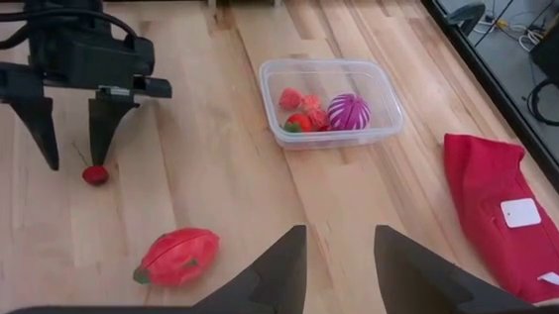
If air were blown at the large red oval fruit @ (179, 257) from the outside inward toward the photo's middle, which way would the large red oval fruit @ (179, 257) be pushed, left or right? Right.
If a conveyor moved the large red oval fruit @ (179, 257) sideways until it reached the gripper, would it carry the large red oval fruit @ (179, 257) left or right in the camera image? Right.
